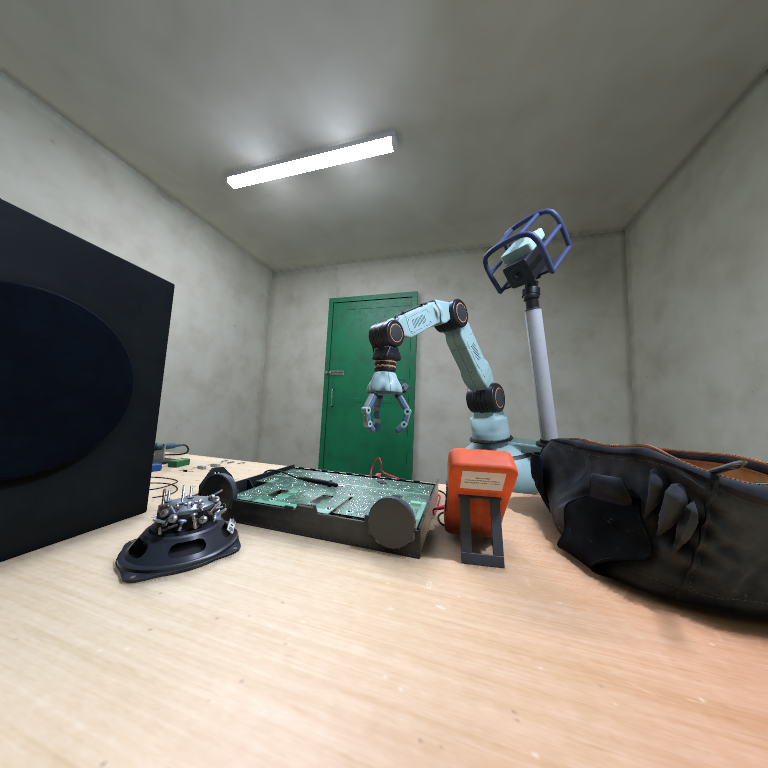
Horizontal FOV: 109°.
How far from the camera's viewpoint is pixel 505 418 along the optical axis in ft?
3.45

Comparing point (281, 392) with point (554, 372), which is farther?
point (281, 392)

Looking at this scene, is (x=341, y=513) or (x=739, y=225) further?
(x=739, y=225)

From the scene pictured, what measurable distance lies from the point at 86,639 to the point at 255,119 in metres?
2.15

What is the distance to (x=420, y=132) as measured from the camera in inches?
59.96

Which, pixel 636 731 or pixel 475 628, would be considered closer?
pixel 636 731

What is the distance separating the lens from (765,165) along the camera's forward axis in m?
1.19

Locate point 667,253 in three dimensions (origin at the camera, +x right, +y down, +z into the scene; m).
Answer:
(1.843, -0.849, 1.757)

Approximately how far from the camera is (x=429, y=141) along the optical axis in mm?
1571

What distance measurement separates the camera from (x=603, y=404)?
2.15 metres

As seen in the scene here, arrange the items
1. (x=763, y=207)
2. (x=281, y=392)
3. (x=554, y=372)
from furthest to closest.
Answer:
(x=281, y=392) > (x=554, y=372) > (x=763, y=207)

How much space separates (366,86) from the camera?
4.322 feet

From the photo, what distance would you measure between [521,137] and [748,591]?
2.08 m

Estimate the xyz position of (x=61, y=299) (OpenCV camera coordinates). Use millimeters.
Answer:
(-369, -97, 309)

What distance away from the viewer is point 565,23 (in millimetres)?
1078

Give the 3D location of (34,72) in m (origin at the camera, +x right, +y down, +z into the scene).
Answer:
(-1.708, -1.522, 1.321)

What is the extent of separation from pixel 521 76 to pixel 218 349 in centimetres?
274.6

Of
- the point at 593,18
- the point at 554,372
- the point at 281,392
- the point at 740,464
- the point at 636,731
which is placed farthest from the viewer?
the point at 281,392

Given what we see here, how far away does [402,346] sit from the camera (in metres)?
2.62

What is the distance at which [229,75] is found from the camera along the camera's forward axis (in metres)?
1.30

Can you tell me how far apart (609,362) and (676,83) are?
1.59 m

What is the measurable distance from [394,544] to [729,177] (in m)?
2.34

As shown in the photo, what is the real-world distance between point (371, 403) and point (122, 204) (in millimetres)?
2389
